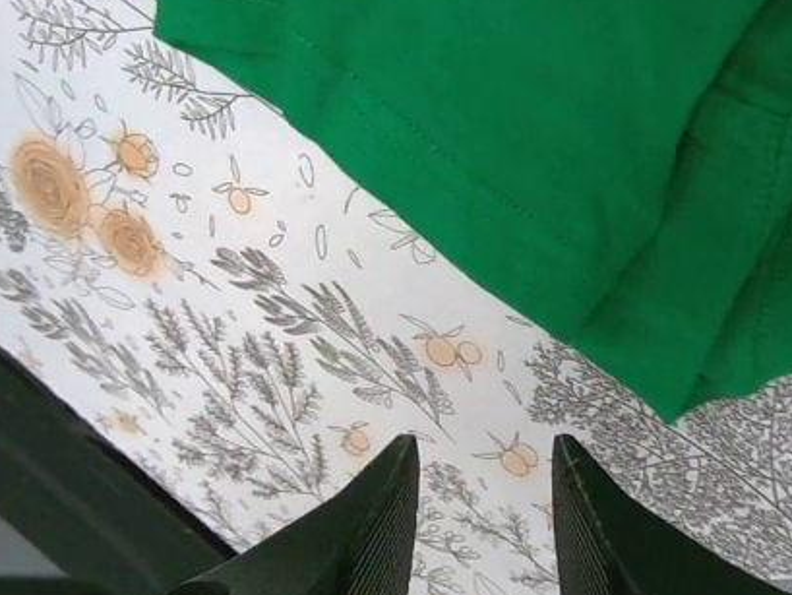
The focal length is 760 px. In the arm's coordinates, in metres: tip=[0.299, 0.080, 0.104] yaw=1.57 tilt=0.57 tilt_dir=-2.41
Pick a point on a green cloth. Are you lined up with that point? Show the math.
Green cloth: pixel (651, 101)
Spot straight below the gripper: (592, 313)
Gap right in the image: about 0.012 m
Gap up in the image: about 0.057 m
Image right, in the arm's axes = (cos(yaw), sin(yaw)) = (cos(1.57), sin(1.57)) = (0.001, 1.000)
Image up, in the arm's axes = (-sin(yaw), cos(yaw)) = (-1.000, 0.001)
Move = gap right * image right + gap up * image up = 0.012 * (0.001, 1.000) + 0.057 * (-1.000, 0.001) = (-0.057, 0.012) m
New position = tip + move = (0.299, 0.080) + (-0.057, 0.012) = (0.242, 0.092) m
Distance to move = sqrt((-0.057)^2 + 0.012^2) = 0.058 m
Lined up (within 0.02 m)? 0.058 >= 0.02, so no
